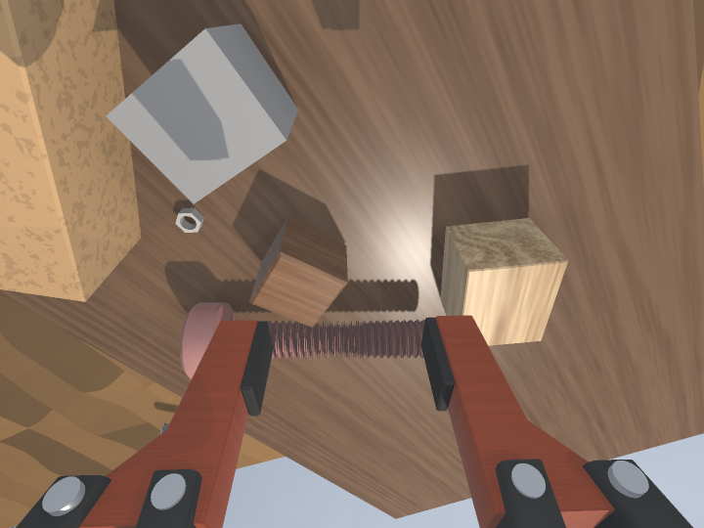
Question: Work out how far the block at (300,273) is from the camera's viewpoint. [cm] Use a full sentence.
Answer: The depth of the block at (300,273) is 13.7 cm.

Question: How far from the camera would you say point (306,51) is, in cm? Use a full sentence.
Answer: The distance between the lens and point (306,51) is 11.9 cm.

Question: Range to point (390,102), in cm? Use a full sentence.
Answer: Along the camera's viewing axis, point (390,102) is 12.9 cm out.

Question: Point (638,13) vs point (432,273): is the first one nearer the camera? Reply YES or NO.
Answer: YES.

